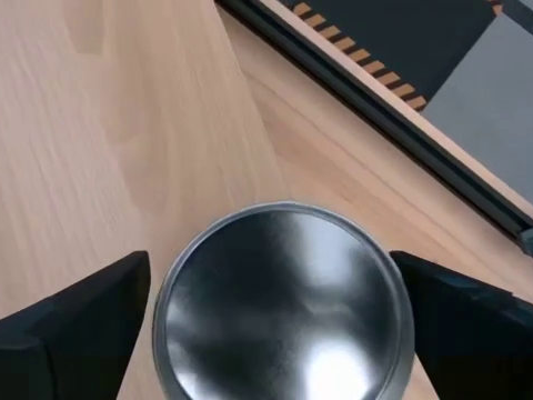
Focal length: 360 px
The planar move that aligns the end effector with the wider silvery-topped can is 0.1 cm right and 0.7 cm down.
